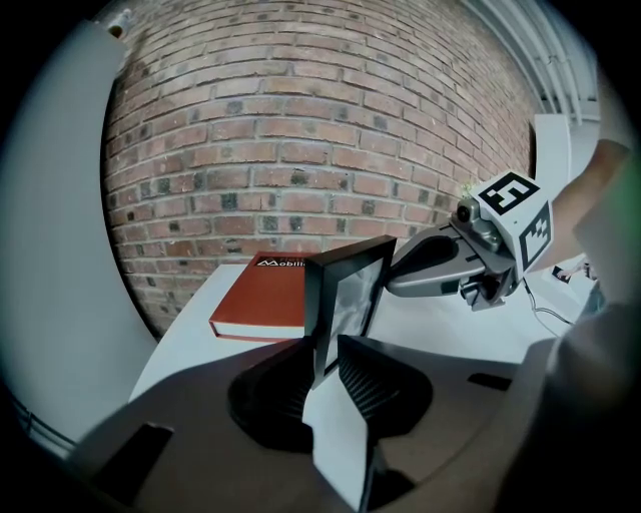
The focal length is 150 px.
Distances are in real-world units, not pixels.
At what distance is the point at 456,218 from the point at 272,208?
1.196 feet

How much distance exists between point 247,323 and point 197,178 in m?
0.37

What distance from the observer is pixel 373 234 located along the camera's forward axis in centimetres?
43.6

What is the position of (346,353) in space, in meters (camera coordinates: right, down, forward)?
(0.017, 0.066, 0.094)

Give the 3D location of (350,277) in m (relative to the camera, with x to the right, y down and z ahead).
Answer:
(0.021, 0.014, 0.110)

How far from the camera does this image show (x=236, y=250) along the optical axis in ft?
1.26

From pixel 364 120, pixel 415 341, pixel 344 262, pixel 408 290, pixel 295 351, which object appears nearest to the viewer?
pixel 295 351

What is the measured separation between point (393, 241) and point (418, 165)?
0.41m

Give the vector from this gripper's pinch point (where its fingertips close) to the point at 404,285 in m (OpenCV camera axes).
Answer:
(0.080, -0.024, 0.040)

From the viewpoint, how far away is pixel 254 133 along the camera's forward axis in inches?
10.93

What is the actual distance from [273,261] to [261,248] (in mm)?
78

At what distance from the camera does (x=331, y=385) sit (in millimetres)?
144

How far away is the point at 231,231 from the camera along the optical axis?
36.1 cm

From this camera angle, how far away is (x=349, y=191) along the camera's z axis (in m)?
0.37

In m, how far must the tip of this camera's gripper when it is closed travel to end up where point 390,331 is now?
0.17

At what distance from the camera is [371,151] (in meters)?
0.34

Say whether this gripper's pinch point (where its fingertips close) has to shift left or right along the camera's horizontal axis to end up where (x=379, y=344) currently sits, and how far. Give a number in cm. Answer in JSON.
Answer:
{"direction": "right", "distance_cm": 2.7}

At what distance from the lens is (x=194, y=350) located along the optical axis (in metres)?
0.15

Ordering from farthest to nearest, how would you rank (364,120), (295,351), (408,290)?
(364,120)
(408,290)
(295,351)

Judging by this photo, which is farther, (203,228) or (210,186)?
(203,228)

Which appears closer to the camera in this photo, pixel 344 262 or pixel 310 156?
pixel 344 262

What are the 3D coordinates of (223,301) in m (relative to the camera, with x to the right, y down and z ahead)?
(-0.153, 0.068, 0.208)

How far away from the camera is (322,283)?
9.4 cm

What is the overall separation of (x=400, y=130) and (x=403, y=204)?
0.22 m

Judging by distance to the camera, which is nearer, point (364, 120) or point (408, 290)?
point (408, 290)

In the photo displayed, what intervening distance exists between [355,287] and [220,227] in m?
0.39

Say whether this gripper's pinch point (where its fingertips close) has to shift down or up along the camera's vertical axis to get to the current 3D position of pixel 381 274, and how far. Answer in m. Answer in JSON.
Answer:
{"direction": "up", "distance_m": 0.036}
